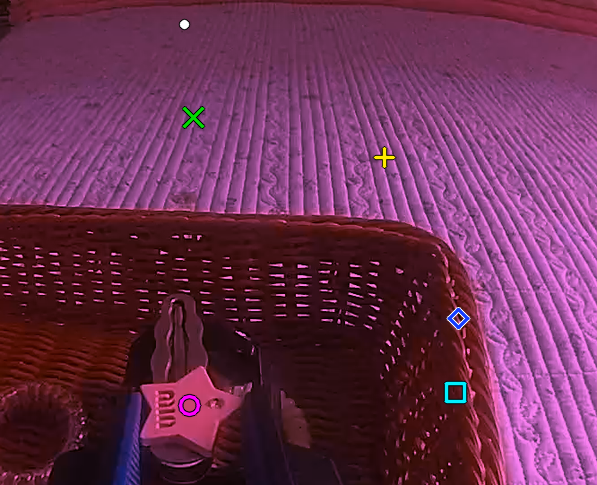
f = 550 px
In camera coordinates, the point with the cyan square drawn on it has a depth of 18.5 cm.
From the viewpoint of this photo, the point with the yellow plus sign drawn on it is 45.5 cm away.
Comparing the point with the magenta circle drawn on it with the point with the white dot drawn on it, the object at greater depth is the point with the white dot drawn on it.
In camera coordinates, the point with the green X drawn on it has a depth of 51.1 cm.
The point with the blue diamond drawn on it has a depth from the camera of 20.9 cm.
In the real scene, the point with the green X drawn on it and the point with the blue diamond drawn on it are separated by 37.3 cm, point to point.
